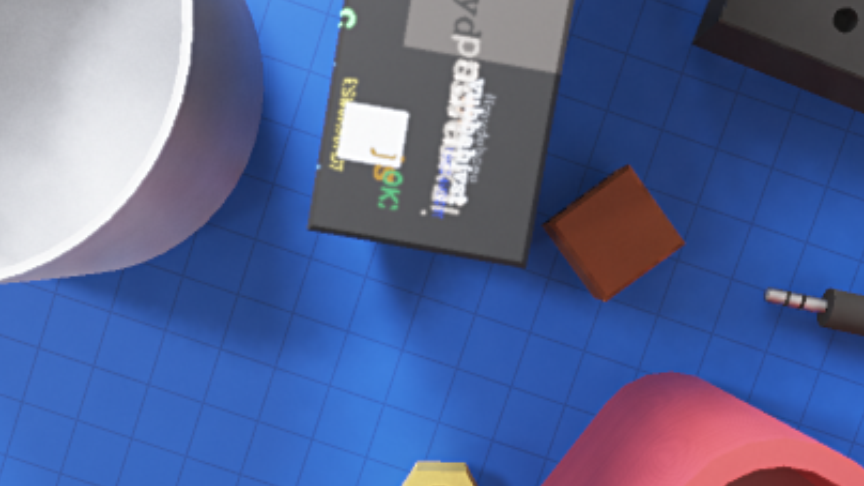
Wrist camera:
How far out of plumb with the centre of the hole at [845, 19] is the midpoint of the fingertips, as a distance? 0.133 metres
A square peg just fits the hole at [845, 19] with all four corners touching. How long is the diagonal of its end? 0.005 metres
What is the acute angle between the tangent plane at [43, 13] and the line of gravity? 90°
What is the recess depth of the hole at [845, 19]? 0.005 metres
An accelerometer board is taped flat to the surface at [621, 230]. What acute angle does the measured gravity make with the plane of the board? 90°
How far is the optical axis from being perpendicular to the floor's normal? 88°
